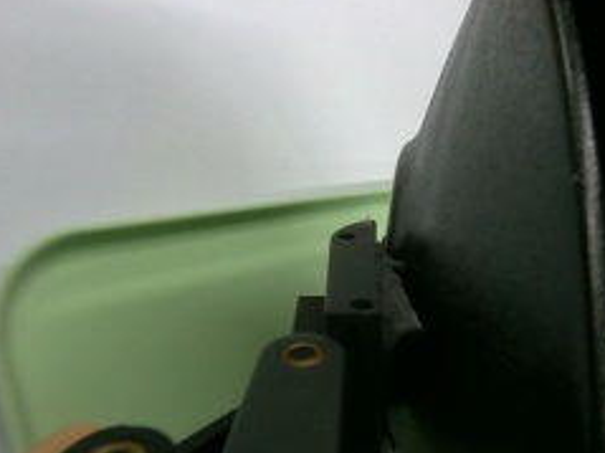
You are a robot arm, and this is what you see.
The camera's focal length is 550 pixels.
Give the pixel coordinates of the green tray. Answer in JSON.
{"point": [170, 294]}
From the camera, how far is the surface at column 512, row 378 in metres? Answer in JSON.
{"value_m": 0.059}
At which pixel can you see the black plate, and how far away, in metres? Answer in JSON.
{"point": [499, 259], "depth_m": 0.066}
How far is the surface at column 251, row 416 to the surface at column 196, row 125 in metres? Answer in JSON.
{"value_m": 0.225}
